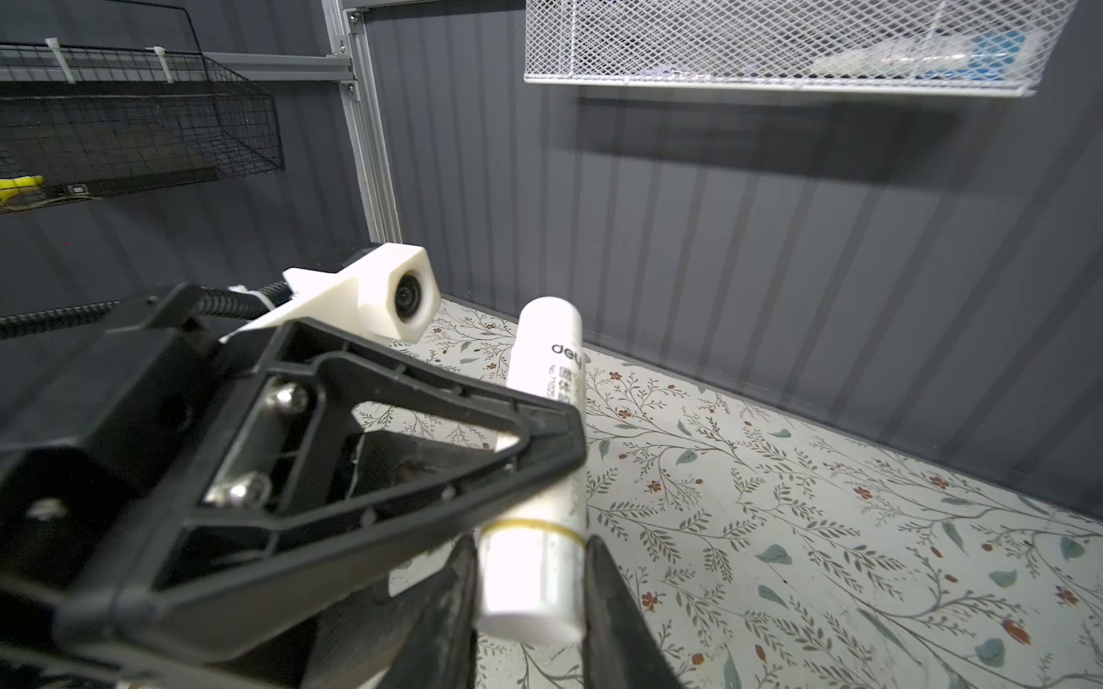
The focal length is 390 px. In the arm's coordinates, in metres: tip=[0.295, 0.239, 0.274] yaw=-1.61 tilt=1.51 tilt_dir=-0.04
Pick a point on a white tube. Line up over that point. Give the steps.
White tube: pixel (534, 541)
Spot straight below the gripper: (527, 556)
Error right in the image: about 0.001 m
Error up in the image: about -0.007 m (as if seen from straight overhead; perspective puts the point's pixel above the landing spot)
Image right, in the arm's axes = (cos(yaw), sin(yaw)) = (cos(-1.61), sin(-1.61)) = (-0.039, -0.999)
Image up, in the arm's axes = (-sin(yaw), cos(yaw)) = (0.999, -0.039)
Move = error right * image right + error up * image up = 0.001 * (-0.039, -0.999) + (-0.007) * (0.999, -0.039) = (-0.007, -0.001) m
New position = tip + move = (0.295, 0.239) + (-0.007, -0.001) = (0.288, 0.238) m
Length of the move = sqrt((-0.007)^2 + (-0.001)^2) = 0.007 m
Lined up before the move (within 0.02 m)? 0.007 < 0.02, so yes
